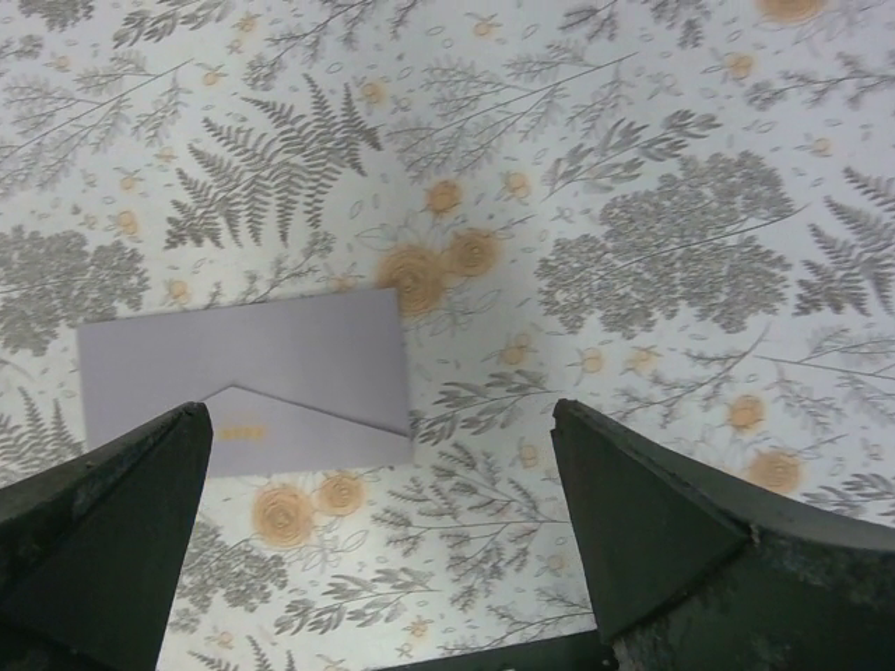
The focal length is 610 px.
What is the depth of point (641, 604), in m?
0.099
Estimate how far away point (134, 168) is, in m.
0.402
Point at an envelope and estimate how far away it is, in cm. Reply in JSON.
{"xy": [246, 378], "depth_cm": 39.0}
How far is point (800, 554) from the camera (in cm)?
6.1
